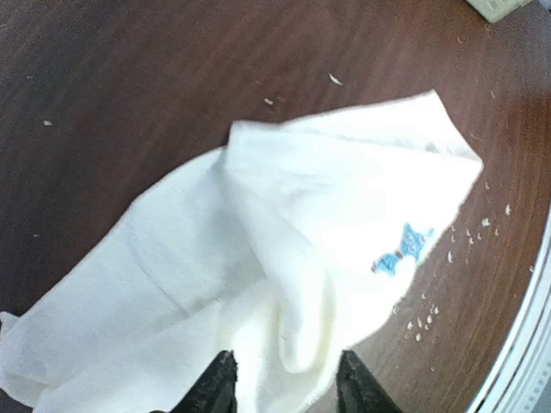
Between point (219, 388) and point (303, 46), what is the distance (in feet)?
0.667

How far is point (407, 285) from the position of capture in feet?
0.575

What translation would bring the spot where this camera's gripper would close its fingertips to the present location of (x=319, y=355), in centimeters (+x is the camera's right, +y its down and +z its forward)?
(1.7, 1.4, 3.4)

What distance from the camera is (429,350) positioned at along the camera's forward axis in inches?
7.15

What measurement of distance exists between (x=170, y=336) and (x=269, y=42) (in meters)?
0.204

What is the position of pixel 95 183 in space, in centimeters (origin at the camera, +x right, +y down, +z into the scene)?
(-11.9, -2.0, 15.8)

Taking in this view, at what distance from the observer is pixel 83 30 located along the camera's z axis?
0.159 meters

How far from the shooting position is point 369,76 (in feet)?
0.609

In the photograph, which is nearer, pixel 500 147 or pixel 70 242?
pixel 70 242

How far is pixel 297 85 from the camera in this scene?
178 millimetres

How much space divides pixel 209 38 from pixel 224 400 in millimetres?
208

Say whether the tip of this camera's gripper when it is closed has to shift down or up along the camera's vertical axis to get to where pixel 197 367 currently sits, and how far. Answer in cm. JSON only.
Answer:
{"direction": "down", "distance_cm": 4.1}

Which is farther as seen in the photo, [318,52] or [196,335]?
[318,52]

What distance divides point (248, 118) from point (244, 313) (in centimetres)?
11.8

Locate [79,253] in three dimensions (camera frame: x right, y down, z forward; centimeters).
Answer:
(-13.1, 2.5, 15.4)

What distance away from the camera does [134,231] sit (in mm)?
159

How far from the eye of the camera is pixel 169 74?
0.167 meters

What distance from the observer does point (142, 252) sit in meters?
0.159

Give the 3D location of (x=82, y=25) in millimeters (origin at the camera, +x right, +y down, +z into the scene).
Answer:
(-161, -152, 159)

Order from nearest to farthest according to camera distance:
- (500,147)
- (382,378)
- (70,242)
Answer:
(70,242) < (382,378) < (500,147)

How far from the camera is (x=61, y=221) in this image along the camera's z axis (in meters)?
0.153

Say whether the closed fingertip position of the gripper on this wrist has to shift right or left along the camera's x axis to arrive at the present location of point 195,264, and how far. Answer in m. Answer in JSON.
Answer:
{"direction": "left", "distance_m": 0.052}

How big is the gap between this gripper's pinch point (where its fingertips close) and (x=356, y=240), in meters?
0.082

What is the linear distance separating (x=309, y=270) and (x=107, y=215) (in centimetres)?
12.7

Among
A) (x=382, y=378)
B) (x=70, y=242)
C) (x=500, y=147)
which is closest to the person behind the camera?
(x=70, y=242)

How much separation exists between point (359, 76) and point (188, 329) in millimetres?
202
